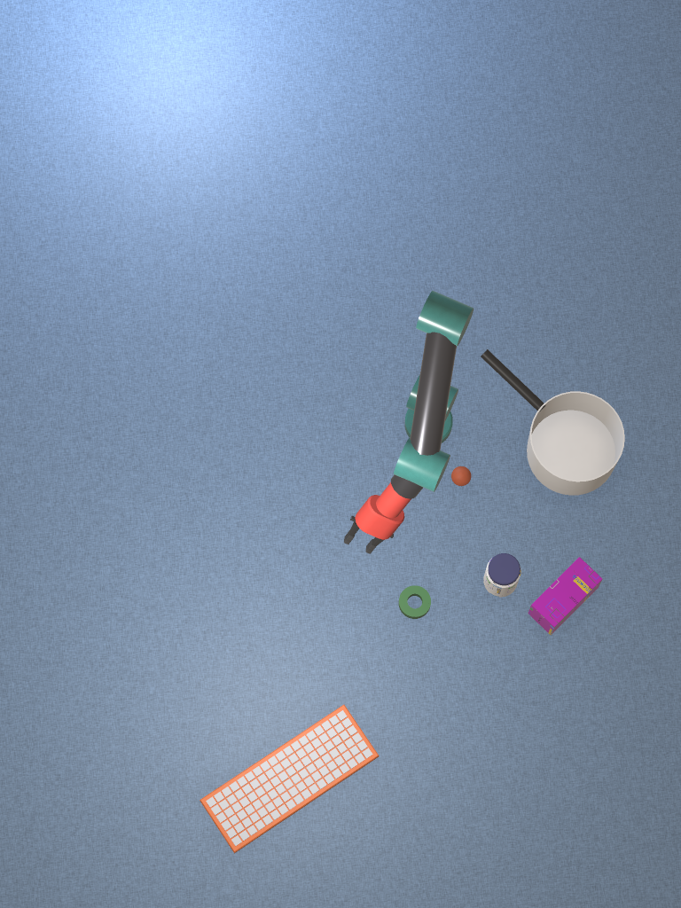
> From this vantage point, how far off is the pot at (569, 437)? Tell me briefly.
I'd say 5.04 m.
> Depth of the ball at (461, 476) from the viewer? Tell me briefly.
It's roughly 4.97 m from the lens.
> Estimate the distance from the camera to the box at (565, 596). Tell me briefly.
The box at (565, 596) sits about 4.86 m away.
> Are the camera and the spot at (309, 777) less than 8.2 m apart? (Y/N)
Y
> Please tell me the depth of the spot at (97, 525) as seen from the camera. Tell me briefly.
Close to 4.98 m.
